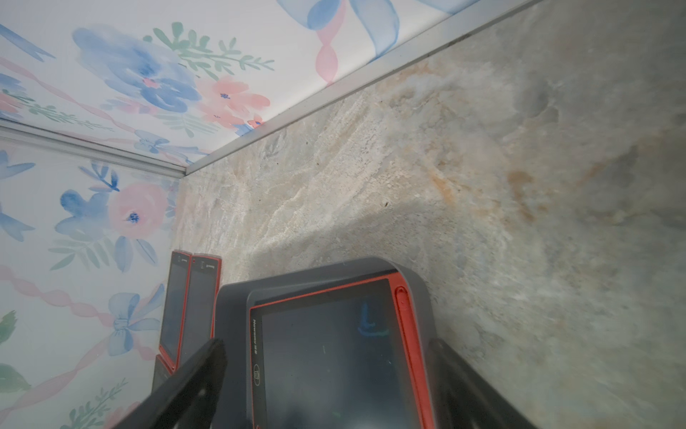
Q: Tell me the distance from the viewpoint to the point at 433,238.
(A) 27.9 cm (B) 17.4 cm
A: (B) 17.4 cm
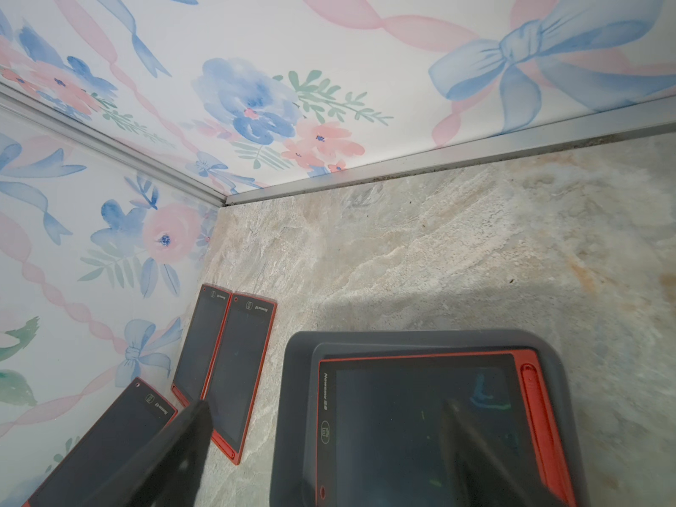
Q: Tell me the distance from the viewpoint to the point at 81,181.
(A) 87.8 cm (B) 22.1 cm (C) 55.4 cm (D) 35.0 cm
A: (C) 55.4 cm
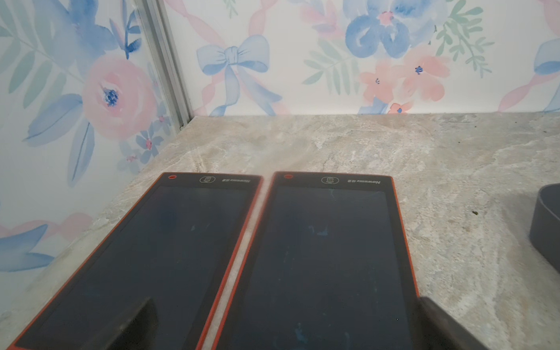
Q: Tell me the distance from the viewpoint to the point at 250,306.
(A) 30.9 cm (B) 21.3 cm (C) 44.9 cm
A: (B) 21.3 cm
